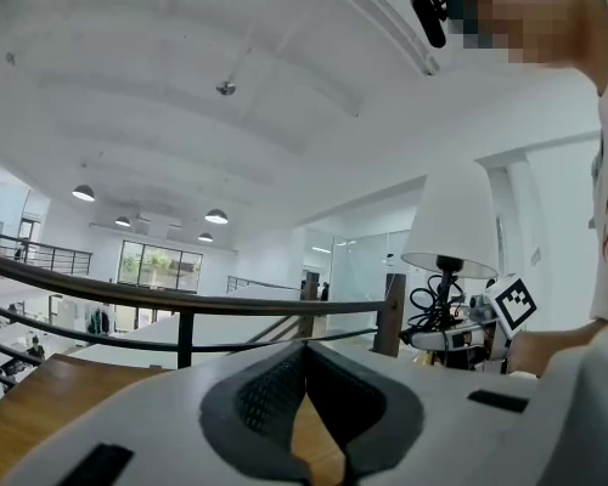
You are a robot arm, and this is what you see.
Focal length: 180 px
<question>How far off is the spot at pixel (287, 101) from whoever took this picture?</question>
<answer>Roughly 90.8 inches.</answer>
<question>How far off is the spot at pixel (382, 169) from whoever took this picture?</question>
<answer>Roughly 71.2 inches.</answer>
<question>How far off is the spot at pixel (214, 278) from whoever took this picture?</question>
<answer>Roughly 249.0 inches.</answer>
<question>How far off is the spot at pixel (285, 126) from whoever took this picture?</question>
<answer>Roughly 110.3 inches.</answer>
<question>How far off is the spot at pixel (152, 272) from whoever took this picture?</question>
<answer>Roughly 207.5 inches.</answer>
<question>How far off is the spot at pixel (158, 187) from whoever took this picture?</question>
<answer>Roughly 171.7 inches.</answer>
